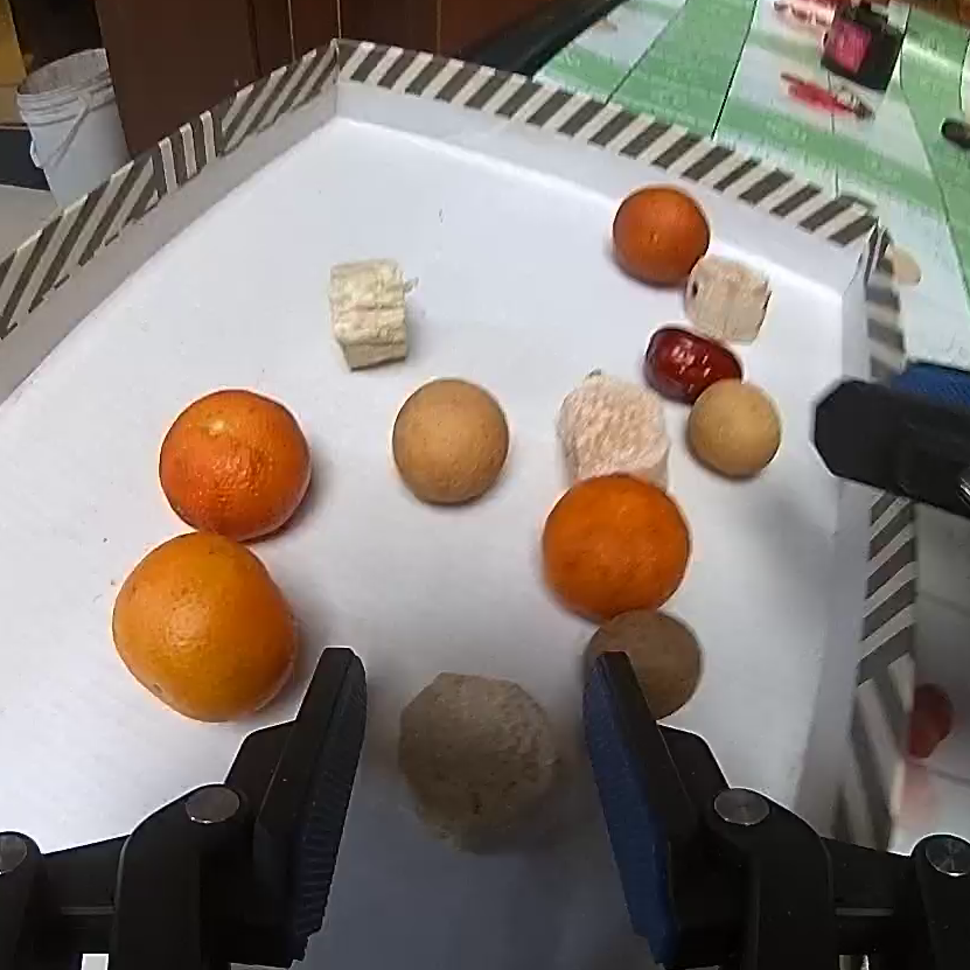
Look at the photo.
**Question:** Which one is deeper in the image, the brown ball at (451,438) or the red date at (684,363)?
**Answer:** red date

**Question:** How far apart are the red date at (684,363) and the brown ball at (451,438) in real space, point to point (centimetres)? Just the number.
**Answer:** 7

